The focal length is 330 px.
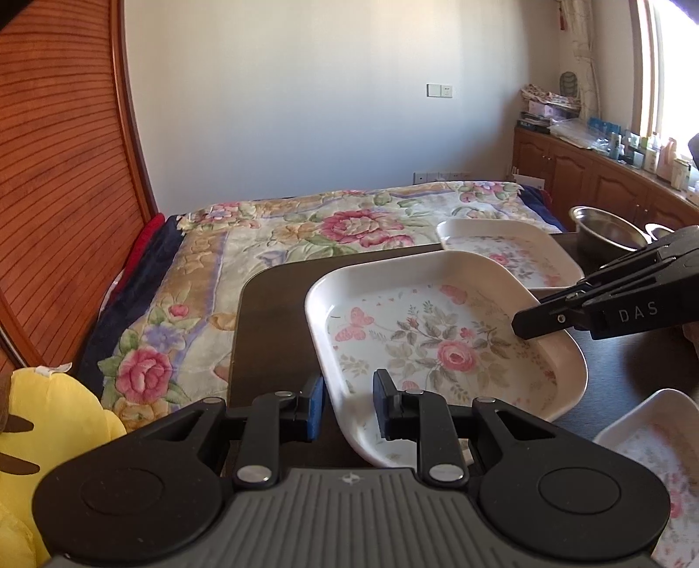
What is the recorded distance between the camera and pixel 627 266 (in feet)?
0.48

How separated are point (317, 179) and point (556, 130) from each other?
148.6 cm

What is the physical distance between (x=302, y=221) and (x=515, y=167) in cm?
165.7

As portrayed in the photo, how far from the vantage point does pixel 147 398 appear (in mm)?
453

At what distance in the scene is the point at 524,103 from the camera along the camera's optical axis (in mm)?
1664

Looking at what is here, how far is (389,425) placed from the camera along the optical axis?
98 millimetres

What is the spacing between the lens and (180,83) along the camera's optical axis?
1329 millimetres

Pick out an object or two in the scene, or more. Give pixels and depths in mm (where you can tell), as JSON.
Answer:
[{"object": "white floral tray", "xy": [441, 345], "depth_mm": 182}, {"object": "floral quilt", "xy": [306, 244], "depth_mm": 922}, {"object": "steel bowl", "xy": [607, 227], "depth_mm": 341}, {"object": "dark table", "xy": [271, 332], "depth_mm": 259}, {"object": "yellow plush toy", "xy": [48, 419]}]

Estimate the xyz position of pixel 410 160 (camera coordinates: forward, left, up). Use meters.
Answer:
(1.880, -0.356, 0.896)

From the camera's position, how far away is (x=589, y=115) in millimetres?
1340

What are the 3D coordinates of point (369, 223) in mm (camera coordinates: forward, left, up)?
(1025, -50, 259)

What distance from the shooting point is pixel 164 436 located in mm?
70

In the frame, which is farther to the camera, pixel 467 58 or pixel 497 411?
pixel 467 58

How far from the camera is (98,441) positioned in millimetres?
315

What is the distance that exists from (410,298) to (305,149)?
5.938 feet

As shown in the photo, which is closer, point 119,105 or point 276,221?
point 119,105

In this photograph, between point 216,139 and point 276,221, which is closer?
point 276,221

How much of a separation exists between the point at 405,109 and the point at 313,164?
0.65 m
